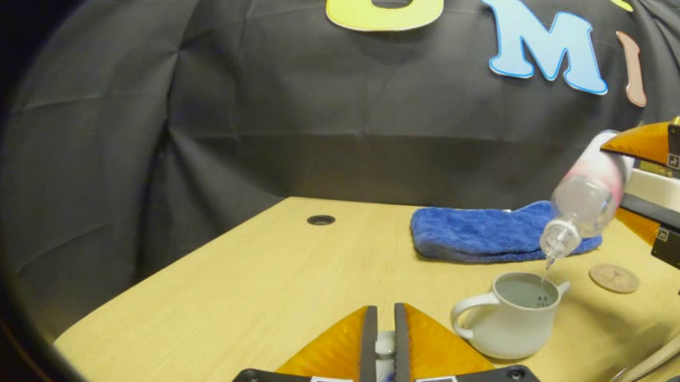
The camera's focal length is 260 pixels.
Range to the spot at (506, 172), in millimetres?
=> 534 millimetres
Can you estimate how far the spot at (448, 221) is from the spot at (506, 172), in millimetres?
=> 262 millimetres
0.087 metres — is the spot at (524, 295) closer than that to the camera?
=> No
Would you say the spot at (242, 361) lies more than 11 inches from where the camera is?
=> No
